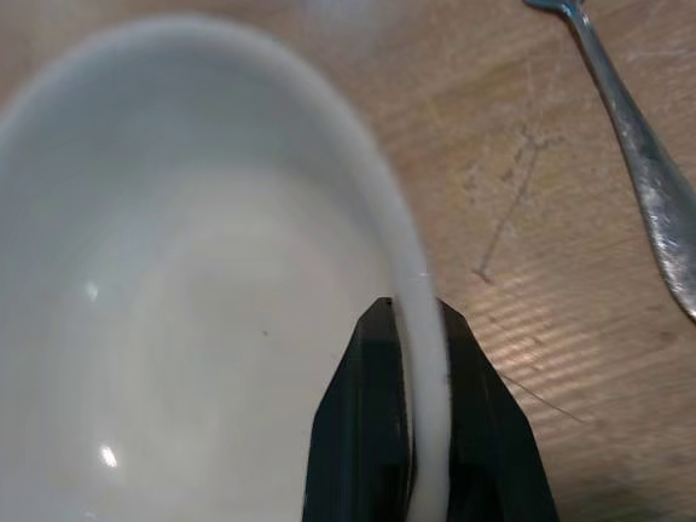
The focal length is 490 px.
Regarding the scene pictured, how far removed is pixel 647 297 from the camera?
13.0cm

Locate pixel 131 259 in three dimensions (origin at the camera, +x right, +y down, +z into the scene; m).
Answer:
(-0.061, 0.000, 0.139)

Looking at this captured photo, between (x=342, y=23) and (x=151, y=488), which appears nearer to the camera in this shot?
(x=151, y=488)

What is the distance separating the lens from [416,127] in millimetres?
160

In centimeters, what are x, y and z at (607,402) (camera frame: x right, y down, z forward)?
(6.6, 3.6, 12.5)

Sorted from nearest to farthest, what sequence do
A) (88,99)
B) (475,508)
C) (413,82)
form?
(475,508) < (88,99) < (413,82)

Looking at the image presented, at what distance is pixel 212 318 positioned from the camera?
0.430ft

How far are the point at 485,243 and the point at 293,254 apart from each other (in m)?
0.057

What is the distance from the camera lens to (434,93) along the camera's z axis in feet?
0.534

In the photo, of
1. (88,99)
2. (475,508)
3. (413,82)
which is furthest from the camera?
(413,82)

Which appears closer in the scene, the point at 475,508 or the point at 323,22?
the point at 475,508

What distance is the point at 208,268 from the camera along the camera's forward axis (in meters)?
0.132

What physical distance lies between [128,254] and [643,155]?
14.7cm

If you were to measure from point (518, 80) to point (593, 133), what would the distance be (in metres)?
0.029

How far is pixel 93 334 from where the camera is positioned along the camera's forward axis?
138 millimetres

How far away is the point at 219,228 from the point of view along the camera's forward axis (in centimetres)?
13.1

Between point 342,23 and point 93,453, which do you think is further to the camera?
point 342,23

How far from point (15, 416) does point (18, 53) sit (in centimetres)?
18.8

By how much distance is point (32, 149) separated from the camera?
0.411 ft

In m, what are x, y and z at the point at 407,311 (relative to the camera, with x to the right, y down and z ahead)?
(0.010, 0.008, 0.081)

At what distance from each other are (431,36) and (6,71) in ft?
0.655

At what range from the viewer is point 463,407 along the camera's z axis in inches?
2.73
